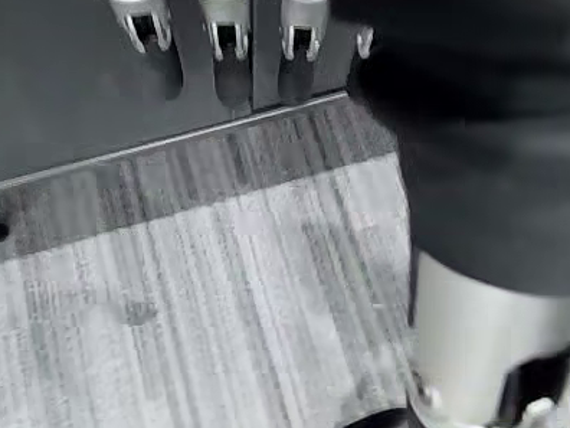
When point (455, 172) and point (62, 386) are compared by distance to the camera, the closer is point (455, 172).
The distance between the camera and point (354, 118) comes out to 0.641 metres.
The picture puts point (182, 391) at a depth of 0.580 metres.
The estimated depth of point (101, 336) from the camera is 0.599 metres.
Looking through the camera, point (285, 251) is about 0.605 metres away.
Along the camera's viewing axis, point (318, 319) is 0.591 metres out.
